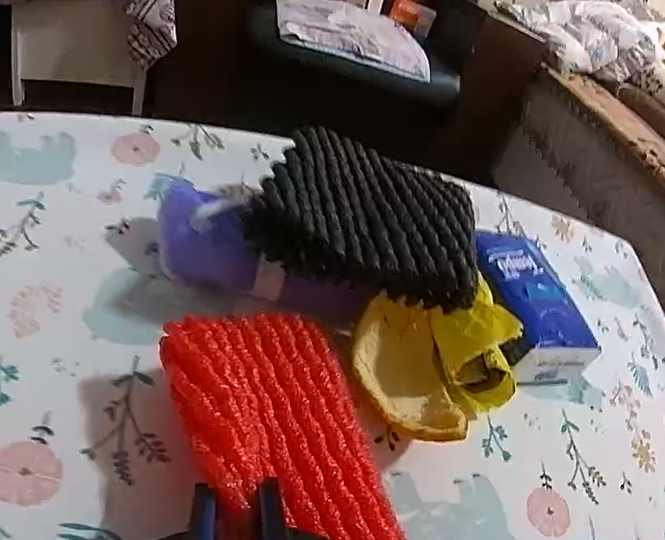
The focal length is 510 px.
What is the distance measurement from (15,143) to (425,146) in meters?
1.197

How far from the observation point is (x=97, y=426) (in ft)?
0.446

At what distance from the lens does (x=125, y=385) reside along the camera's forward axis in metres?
0.150

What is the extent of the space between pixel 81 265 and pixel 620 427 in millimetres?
257

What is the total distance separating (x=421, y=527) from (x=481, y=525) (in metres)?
0.025

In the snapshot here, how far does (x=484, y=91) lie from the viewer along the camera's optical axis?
1228mm

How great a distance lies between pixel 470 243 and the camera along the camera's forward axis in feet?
0.614

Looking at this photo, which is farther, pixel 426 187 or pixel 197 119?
pixel 197 119

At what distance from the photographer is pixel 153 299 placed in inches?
7.11

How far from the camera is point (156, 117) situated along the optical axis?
122.6 centimetres

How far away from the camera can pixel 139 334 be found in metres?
0.167

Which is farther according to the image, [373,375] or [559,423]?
[559,423]

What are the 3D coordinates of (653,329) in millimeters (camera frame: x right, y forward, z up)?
(220, 297, -28)

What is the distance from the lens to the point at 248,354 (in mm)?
144

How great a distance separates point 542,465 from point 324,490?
0.350 feet

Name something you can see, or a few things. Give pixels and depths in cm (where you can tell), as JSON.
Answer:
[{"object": "black foam net", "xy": [366, 225]}, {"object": "purple bag", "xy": [218, 250], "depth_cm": 18.3}, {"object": "blue tissue pack", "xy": [533, 309], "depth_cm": 20.8}, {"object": "red foam net", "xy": [276, 423]}, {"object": "yellow bag", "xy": [443, 359], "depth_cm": 18.2}]

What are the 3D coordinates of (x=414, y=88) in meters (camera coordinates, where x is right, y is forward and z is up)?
(0.205, 1.168, 0.436)

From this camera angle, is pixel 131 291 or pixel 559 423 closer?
pixel 131 291
